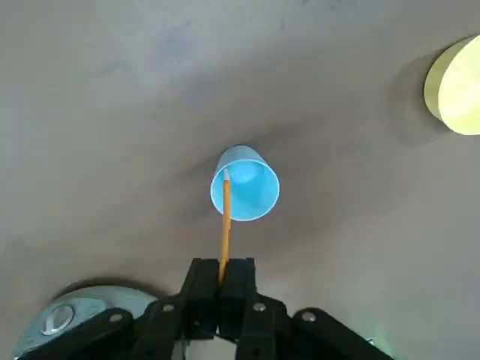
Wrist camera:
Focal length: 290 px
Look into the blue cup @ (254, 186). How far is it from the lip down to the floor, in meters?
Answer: 0.08
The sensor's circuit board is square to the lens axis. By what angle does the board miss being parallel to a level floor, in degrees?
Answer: 24
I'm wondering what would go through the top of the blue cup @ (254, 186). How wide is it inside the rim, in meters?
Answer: 0.07
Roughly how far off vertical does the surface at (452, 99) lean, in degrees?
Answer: 87
